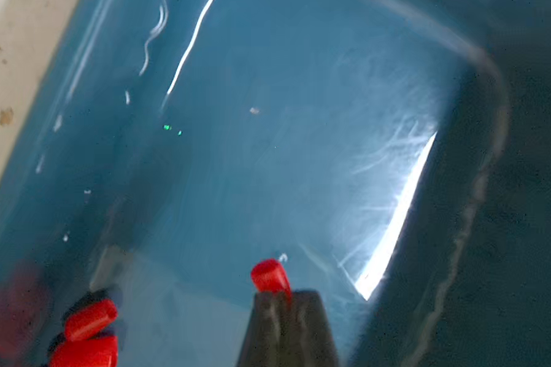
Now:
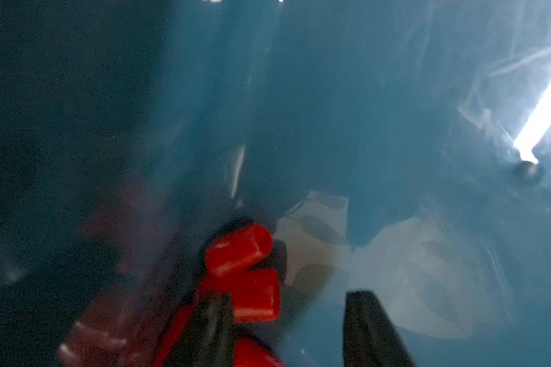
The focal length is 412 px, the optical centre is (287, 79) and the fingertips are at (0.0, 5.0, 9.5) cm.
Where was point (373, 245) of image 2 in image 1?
[190, 315]
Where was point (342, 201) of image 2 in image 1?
[171, 277]
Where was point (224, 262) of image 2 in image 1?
[77, 328]
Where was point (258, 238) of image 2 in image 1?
[107, 309]
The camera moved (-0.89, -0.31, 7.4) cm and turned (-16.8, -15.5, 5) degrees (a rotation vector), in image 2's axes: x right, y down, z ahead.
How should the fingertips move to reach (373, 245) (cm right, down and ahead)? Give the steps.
Same point in image 1: (190, 315)
Lens distortion: small, but non-square pixels can throw off triangulation
Depth by eye ≈ 10.7 cm
Right of the camera ≈ 2.3 cm
Down from the camera ≈ 4.0 cm
From the fingertips = (right, down, depth) − fingertips = (2.3, 4.0, 10.7) − (0.0, 5.0, 9.5) = (2.3, -1.0, 1.2) cm
Between the fingers? maybe
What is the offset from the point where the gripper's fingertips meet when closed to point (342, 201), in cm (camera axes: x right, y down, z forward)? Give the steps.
Same point in image 1: (171, 277)
Lens distortion: small, but non-square pixels can throw off triangulation
Depth by eye ≈ 10.5 cm
Right of the camera ≈ 1.4 cm
Down from the camera ≈ 2.9 cm
From the fingertips = (right, down, depth) − fingertips = (1.4, 2.9, 10.5) − (0.0, 5.0, 9.5) = (1.4, -2.1, 1.0) cm
Between the fingers? no
